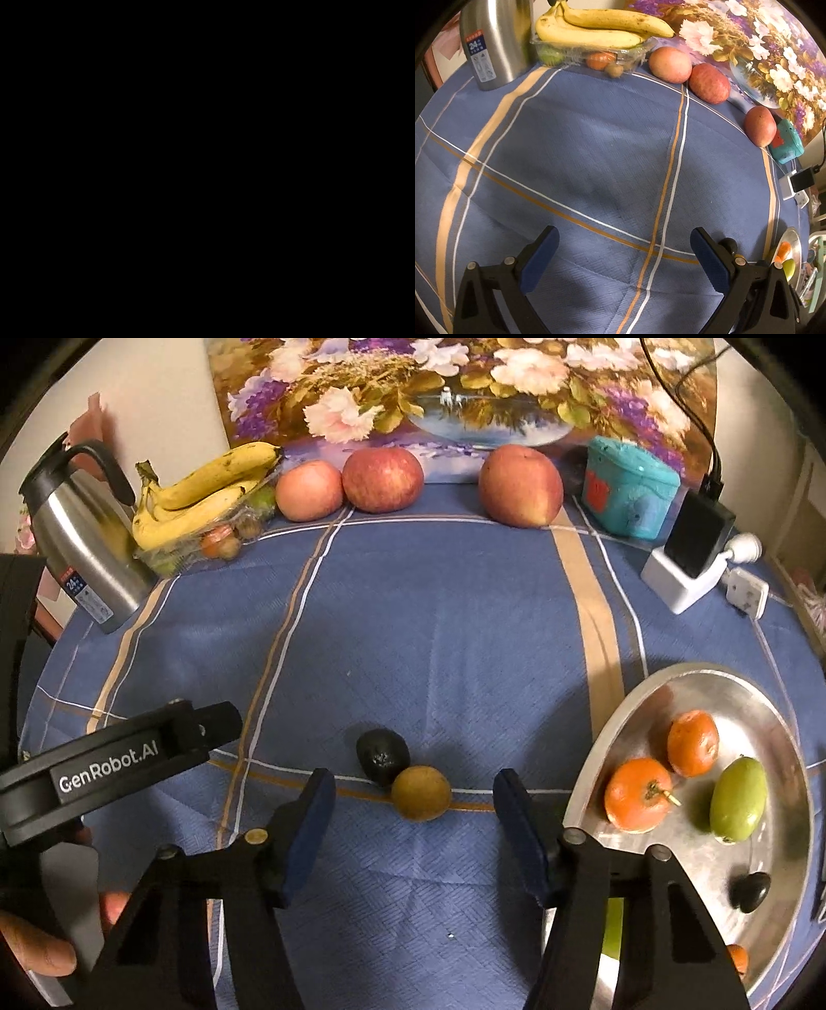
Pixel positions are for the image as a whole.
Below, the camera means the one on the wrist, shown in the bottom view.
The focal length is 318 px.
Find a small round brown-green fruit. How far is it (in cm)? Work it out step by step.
Position in the image: (420, 792)
Endpoints: (403, 769), (438, 817)
Size in pixels = √((438 - 403)² + (817 - 769)²) = 59 px
True size ≈ 2.6 cm
Distance from the camera = focal length × true size / size in pixels = 318 × 2.6 / 59 = 14.0 cm
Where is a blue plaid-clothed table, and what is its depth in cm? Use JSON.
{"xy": [439, 628], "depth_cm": 19.2}
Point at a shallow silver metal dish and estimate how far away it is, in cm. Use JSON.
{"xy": [635, 695], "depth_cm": 12.6}
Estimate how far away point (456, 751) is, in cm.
15.6
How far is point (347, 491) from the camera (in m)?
0.26
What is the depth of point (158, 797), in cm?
15.9
